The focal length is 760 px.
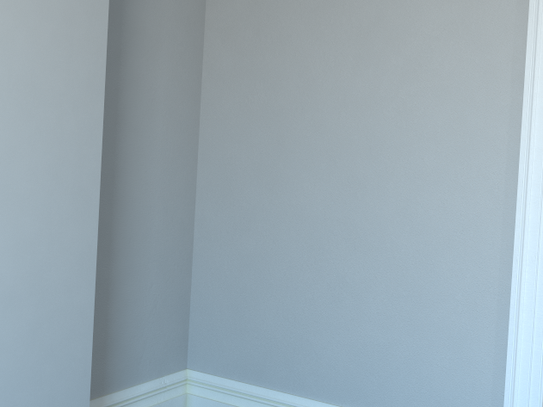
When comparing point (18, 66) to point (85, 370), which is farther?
point (85, 370)

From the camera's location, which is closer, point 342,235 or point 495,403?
point 495,403

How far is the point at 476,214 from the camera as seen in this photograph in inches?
116

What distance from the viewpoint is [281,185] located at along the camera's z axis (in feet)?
11.2

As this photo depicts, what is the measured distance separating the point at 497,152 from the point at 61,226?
1624 mm

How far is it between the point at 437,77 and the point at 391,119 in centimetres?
25

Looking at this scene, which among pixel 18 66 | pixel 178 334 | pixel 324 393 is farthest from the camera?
pixel 178 334

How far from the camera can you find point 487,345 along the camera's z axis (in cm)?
293

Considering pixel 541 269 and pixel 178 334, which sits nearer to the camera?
pixel 541 269

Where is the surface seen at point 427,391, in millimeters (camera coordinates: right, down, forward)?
(622, 748, 3068)

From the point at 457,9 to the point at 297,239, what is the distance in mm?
1182

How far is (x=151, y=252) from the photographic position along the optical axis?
343cm

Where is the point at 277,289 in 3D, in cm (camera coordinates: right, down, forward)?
(3, 39, 344)

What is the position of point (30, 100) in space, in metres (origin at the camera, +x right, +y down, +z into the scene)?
(-0.78, -0.33, 2.46)

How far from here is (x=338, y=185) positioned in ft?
10.7

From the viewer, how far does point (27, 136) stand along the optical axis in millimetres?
2458

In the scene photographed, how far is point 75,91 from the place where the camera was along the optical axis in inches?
103

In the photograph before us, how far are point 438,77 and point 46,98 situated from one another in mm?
1499

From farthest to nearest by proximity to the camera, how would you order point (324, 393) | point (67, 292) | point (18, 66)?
1. point (324, 393)
2. point (67, 292)
3. point (18, 66)

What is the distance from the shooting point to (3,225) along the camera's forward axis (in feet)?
7.90

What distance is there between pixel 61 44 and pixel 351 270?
1.49m

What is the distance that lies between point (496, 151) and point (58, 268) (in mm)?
1663

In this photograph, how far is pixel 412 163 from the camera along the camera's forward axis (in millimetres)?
3076
